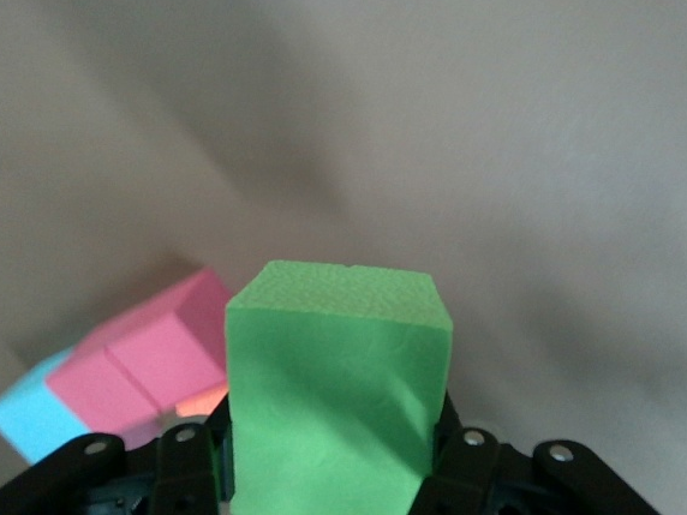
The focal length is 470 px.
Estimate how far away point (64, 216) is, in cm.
33.1
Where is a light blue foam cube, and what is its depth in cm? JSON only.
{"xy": [29, 415], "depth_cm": 32.1}
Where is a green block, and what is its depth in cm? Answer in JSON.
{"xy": [339, 349], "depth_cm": 12.1}
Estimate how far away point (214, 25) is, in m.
0.275
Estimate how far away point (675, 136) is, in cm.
28.0
